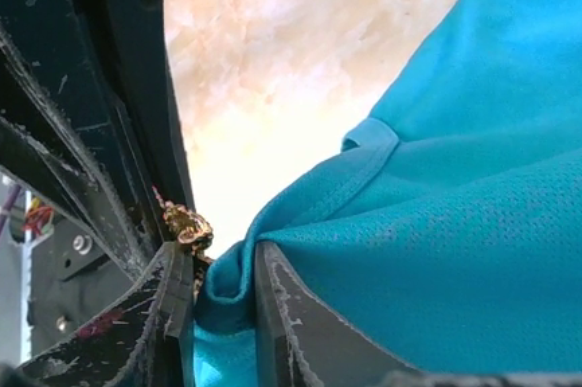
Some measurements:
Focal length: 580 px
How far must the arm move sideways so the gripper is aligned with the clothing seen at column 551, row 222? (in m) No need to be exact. right by 0.08
